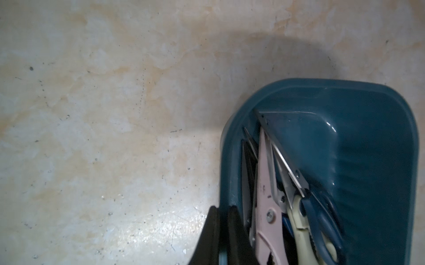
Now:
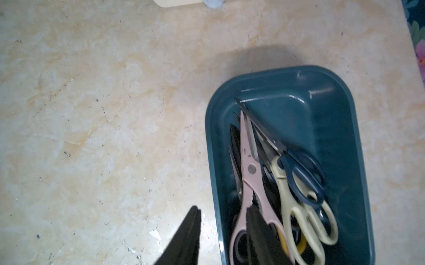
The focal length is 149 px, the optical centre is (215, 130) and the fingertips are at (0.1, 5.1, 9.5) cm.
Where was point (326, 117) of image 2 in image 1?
[362, 153]
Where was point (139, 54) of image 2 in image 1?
[111, 8]
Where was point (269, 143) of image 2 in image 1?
[290, 177]
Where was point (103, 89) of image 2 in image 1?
[43, 53]
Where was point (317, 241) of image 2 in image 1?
out of view
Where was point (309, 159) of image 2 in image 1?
[327, 199]
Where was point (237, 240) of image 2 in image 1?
out of view
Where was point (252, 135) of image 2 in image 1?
[272, 165]
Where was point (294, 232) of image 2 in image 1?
out of view
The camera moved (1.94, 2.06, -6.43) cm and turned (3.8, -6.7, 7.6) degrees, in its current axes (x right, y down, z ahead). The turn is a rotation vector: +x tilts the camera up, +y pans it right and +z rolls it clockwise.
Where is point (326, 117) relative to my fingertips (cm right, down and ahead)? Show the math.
In image 1: (362, 153)
Lens distortion: small
Corrected for the turn = (362, 153) rotated by (-3.8, 6.7, -7.6) degrees = (406, 143)
Shift in x = 406 − 326 = 80 px
Pixels from centre = 406 − 215 = 191 px
Depth = (focal length × move right − pixels from centre × move ahead) ÷ shift = (149 × 1.94 − 191 × (-6.43)) ÷ 80 = (289.06 − (-1228.13)) ÷ 80 = 1517.19 ÷ 80 = 19.0 cm
Right of the camera ≈ 14.2 cm
Down from the camera ≈ -1.5 cm
From the fingertips = (right, down, depth) − fingertips = (14.2, -1.5, 19.0) − (0.1, 5.1, 9.5) = (14.1, -6.6, 9.5) cm
Would the fingertips close on that exact spot? no
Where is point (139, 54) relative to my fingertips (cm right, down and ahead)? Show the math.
In image 1: (111, 8)
Lens distortion: small
Corrected for the turn = (111, 8) rotated by (-3.8, 6.7, -7.6) degrees = (126, 43)
Shift in x = 126 − 139 = -13 px
Pixels from centre = 126 − 215 = -89 px
Depth = (focal length × move right − pixels from centre × move ahead) ÷ shift = (149 × 1.94 − (-89) × (-6.43)) ÷ (-13) = (289.06 − 572.27) ÷ (-13) = -283.21 ÷ (-13) = 21.8 cm
Right of the camera ≈ -11.1 cm
Down from the camera ≈ -10.4 cm
From the fingertips = (right, down, depth) − fingertips = (-11.1, -10.4, 21.8) − (0.1, 5.1, 9.5) = (-11.2, -15.5, 12.3) cm
Would the fingertips close on that exact spot? no
